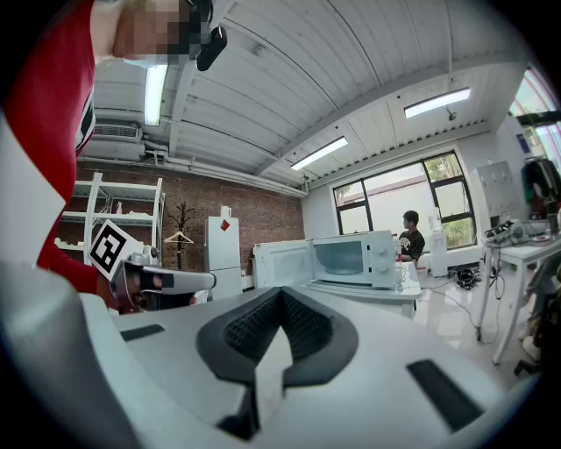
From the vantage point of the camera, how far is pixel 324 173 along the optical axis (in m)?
3.511

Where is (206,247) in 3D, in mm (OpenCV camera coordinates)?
(-1167, 394, 1880)

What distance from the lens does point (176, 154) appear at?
205.1 cm

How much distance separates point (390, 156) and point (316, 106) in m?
2.227

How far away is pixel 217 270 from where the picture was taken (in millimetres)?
1819

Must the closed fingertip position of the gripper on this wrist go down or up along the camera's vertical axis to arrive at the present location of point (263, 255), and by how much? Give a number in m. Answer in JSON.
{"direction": "down", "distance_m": 0.084}

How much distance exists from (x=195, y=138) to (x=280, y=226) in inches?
111.00

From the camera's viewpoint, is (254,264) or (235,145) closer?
(235,145)

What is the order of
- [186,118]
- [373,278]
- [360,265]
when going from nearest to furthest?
[373,278] < [360,265] < [186,118]

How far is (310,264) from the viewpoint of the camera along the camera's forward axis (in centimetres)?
72.9

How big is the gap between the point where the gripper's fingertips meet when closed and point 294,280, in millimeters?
573

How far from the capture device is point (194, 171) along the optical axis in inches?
83.15

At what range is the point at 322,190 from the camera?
12.525 ft

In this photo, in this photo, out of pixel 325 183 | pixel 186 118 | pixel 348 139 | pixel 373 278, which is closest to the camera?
pixel 373 278

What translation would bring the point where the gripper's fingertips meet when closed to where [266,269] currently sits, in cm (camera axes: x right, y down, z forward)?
(-5.7, 14.3, 42.3)

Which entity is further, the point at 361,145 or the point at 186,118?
the point at 361,145

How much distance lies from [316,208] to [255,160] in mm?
2253

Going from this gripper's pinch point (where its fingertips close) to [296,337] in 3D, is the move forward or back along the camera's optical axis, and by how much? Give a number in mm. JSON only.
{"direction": "back", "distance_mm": 31}

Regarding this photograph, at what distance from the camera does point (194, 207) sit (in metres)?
2.240

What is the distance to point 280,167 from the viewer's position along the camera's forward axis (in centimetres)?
311.8

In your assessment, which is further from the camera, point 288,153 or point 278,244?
point 288,153

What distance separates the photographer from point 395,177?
2.544m

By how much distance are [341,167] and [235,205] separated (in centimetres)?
288.2

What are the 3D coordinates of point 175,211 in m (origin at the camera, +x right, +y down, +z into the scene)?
(-1.896, -0.192, 2.001)

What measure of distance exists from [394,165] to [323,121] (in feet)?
7.257

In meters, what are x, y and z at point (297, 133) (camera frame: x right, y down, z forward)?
(0.286, -1.566, 2.066)

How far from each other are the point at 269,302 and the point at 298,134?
8.546ft
